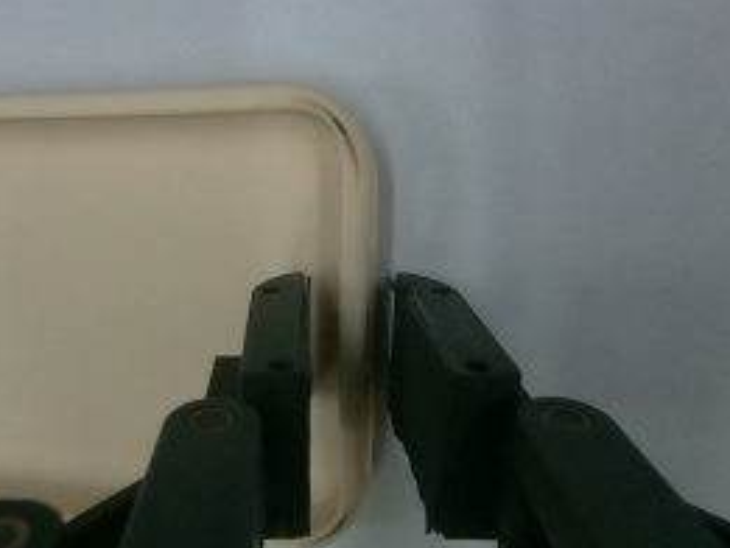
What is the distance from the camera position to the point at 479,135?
102mm

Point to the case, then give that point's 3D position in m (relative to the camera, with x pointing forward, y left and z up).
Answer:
(29, 294), at (0.115, 0.067, -0.004)

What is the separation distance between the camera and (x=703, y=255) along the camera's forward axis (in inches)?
4.03

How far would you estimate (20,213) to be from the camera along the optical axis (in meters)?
0.112

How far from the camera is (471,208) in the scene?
0.343ft

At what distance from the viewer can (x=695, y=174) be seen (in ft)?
0.329

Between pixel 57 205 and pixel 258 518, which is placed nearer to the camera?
pixel 258 518

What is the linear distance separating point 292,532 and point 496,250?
0.185 ft

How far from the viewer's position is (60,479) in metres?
0.121

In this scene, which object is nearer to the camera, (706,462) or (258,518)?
(258,518)

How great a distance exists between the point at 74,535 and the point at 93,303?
0.064 metres

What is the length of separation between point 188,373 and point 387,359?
41 millimetres

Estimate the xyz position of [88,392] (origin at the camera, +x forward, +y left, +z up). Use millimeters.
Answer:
(117, 56, -24)

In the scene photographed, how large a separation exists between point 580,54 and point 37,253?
10.3cm

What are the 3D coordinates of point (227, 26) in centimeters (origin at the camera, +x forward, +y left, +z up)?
(10.3, 2.4, 4.3)

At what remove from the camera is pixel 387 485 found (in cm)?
11.5

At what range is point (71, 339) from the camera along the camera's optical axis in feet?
0.378

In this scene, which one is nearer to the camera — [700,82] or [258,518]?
[258,518]
